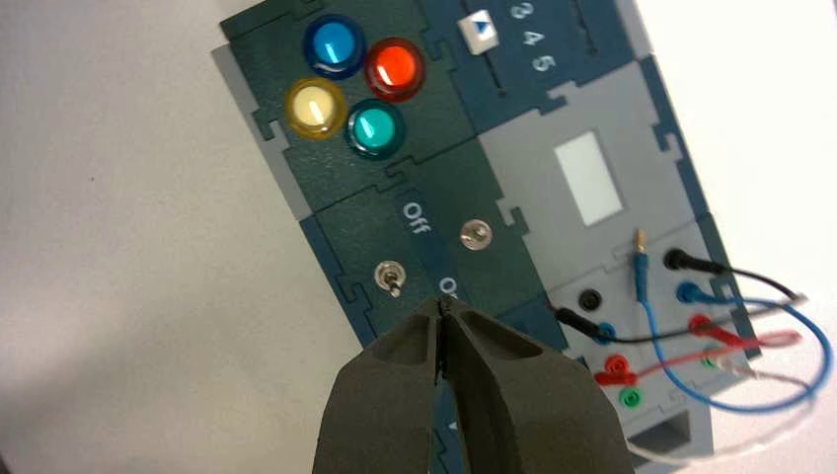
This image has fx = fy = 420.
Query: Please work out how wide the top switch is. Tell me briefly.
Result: Width-wise, the top switch comes in at 1.8 cm.
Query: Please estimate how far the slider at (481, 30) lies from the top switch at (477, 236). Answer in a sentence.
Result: The distance from the slider to the top switch is 10.6 cm.
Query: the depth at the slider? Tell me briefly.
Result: The depth at the slider is 20.8 cm.
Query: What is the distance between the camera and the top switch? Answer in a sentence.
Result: Measured from the camera, the top switch is 23.5 cm away.
